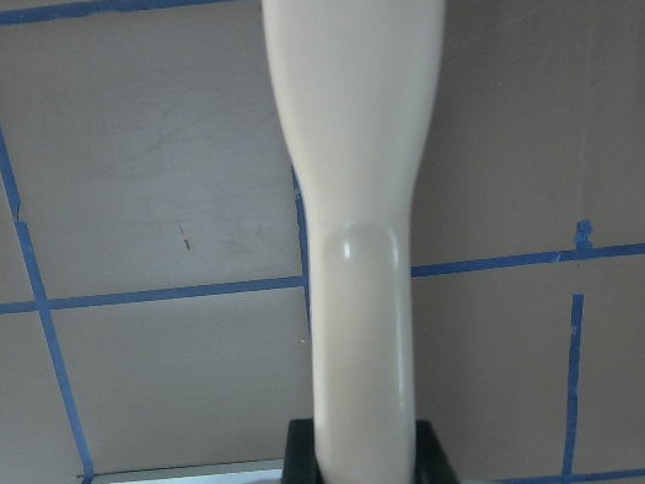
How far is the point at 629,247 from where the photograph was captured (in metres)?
0.502

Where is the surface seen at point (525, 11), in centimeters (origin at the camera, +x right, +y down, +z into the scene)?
(15.4, -17.5, 43.9)

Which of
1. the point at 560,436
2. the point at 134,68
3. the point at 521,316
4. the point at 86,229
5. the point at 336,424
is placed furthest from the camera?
the point at 560,436

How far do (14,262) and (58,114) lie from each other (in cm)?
13.8

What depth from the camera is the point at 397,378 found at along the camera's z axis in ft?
0.416

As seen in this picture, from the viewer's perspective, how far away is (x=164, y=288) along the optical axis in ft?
1.657

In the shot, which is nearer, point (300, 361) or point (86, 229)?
point (86, 229)

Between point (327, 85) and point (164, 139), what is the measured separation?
37.1cm

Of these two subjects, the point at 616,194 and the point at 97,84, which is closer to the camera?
the point at 97,84

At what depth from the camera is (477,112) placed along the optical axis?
0.463 meters

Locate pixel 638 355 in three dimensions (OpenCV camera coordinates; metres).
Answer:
(0.296, 0.107, 0.536)

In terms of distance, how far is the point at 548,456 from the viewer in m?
0.570

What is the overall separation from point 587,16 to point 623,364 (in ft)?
1.032

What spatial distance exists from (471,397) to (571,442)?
0.389 feet

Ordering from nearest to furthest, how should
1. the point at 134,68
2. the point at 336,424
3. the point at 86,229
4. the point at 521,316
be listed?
the point at 336,424, the point at 134,68, the point at 86,229, the point at 521,316

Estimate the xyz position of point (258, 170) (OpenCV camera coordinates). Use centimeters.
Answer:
(-5.3, -6.0, 47.4)

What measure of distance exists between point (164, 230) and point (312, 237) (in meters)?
0.382

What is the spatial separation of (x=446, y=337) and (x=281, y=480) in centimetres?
42.0

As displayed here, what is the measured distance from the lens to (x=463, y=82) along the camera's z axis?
1.494 feet

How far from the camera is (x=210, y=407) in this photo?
54.5cm

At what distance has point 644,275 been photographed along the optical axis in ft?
1.675

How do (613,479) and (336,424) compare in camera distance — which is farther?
(613,479)

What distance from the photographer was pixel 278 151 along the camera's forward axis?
0.469 m
